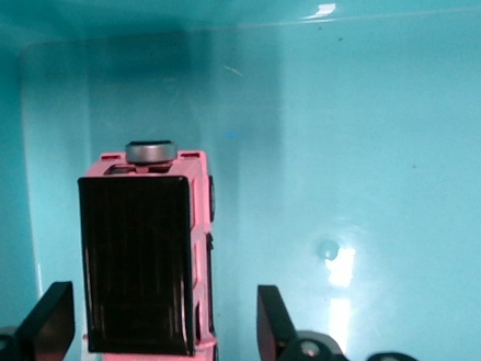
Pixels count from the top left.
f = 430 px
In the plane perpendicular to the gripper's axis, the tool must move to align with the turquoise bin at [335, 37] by 76mm right and 107mm up.
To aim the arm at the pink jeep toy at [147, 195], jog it 6mm left and 45mm up.
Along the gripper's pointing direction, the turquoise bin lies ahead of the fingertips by 44mm.
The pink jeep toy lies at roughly 150mm from the camera.
